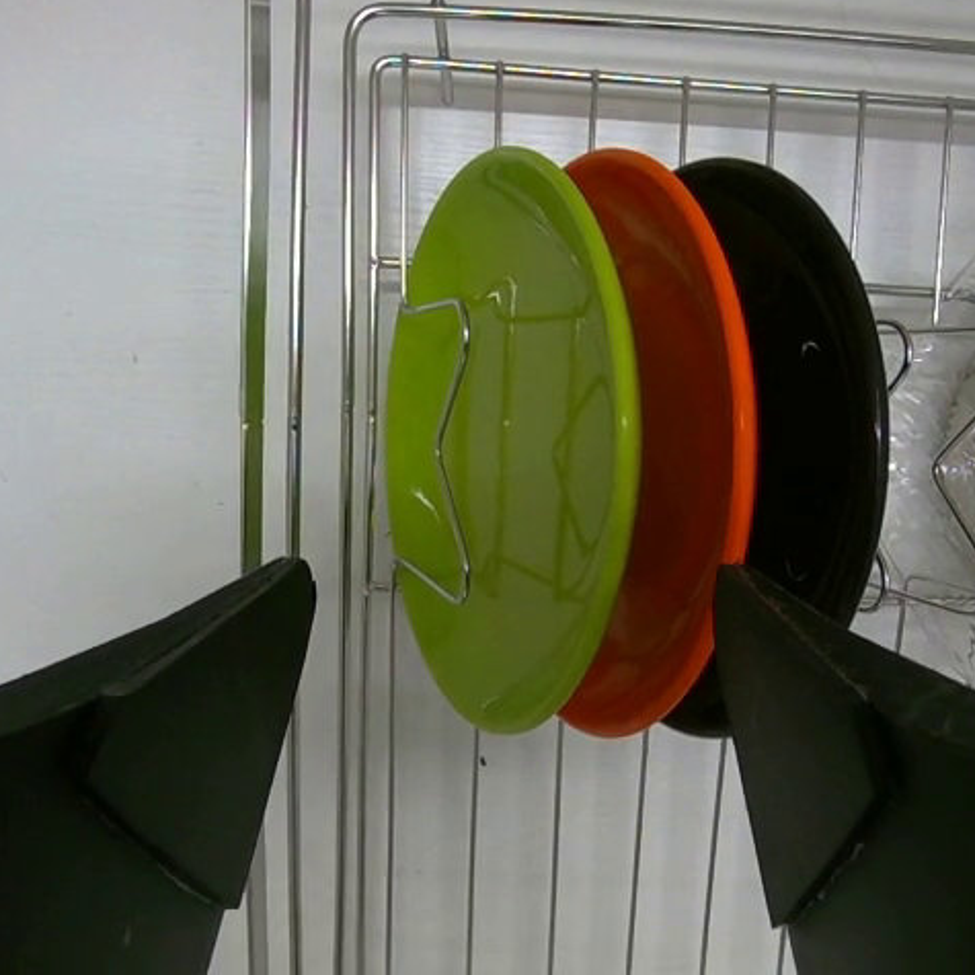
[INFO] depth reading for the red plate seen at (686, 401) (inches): 7
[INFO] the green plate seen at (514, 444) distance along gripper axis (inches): 2
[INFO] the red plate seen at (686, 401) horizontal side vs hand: right
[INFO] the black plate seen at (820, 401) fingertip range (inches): 3
